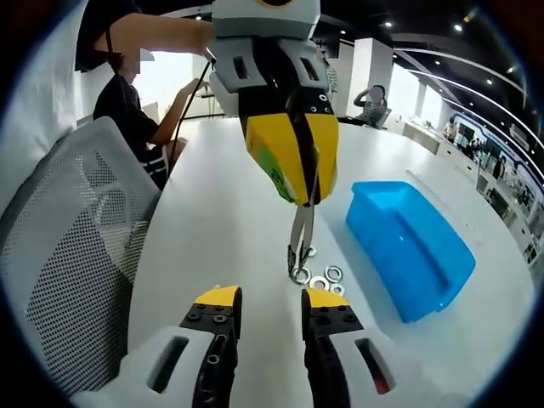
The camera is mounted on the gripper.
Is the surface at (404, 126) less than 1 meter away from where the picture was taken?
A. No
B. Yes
A
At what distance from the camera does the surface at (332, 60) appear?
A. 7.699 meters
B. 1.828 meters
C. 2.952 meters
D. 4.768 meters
C
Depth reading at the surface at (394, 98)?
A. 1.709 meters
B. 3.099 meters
B
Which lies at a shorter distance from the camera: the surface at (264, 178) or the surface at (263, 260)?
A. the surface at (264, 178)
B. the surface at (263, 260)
B
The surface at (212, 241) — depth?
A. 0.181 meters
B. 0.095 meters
A
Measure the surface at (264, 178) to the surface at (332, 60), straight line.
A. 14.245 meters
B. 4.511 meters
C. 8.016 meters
B
